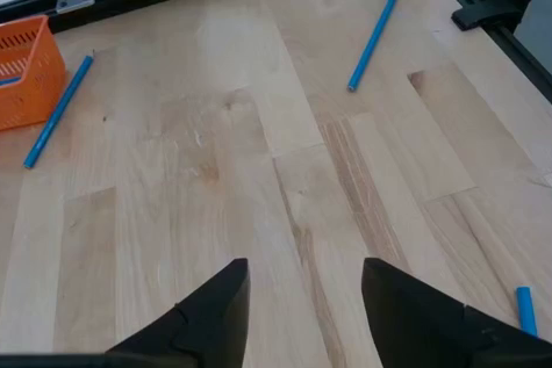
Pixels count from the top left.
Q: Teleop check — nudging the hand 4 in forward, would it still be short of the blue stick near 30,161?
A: Yes
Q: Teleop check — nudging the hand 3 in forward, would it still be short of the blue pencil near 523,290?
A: Yes
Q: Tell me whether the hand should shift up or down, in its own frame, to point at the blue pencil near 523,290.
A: The gripper should go down.
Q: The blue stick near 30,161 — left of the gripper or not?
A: Yes
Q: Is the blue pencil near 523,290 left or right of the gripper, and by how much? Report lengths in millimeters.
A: 144 mm to the right, more or less.
